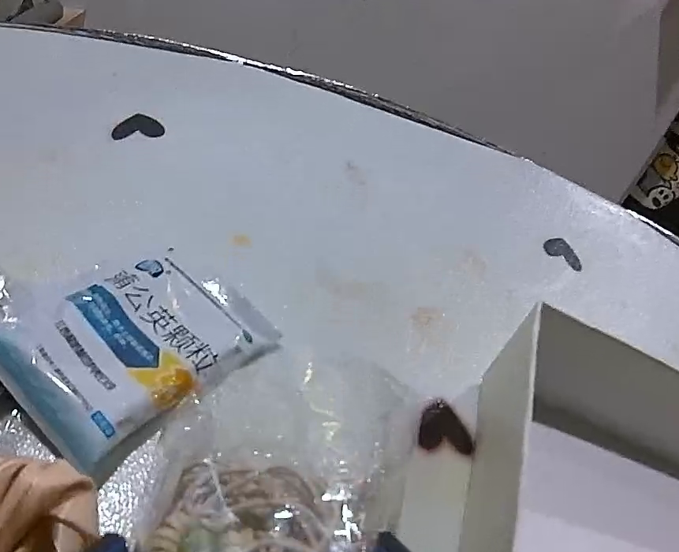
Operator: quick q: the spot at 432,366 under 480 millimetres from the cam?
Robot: yes
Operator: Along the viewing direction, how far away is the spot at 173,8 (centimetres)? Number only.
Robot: 96.5
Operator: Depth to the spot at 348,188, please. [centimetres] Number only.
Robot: 32.5
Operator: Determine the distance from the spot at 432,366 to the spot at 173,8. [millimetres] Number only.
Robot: 949
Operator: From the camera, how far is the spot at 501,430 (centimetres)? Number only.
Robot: 20.2
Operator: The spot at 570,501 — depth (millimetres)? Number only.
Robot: 221
